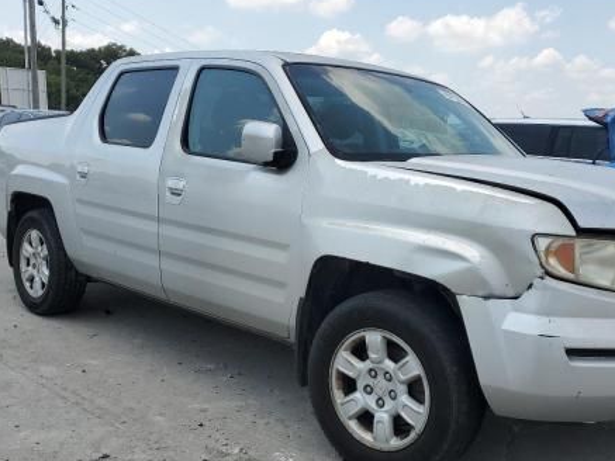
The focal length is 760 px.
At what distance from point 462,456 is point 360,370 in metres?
0.56

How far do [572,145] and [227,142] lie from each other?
6.18 m

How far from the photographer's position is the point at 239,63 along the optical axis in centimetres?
397

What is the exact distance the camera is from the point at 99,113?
4905 mm

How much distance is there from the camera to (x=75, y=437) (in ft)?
11.3

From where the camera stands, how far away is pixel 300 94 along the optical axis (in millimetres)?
3619

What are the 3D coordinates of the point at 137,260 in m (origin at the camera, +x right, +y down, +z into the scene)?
(-0.96, 0.17, 4.38)

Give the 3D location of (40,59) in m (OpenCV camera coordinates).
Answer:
(-27.81, -17.76, 82.79)

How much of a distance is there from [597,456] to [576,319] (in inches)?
45.4

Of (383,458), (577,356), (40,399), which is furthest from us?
(40,399)

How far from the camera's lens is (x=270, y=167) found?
11.6 ft

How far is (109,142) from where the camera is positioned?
4686mm

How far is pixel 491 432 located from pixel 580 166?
1341 mm

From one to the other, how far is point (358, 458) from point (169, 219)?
66.1 inches

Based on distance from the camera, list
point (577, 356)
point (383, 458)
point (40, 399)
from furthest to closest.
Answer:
point (40, 399), point (383, 458), point (577, 356)

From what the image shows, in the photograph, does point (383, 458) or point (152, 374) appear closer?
point (383, 458)

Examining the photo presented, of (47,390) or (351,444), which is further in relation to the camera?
(47,390)

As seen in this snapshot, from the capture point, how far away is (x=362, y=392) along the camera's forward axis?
3.11 meters

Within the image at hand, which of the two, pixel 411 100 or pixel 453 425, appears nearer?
pixel 453 425

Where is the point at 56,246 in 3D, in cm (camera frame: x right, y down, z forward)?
(-165, 11, 516)

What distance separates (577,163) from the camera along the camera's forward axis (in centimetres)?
367

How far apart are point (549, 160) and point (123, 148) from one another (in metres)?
2.39

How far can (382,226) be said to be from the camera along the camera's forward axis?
3.01m
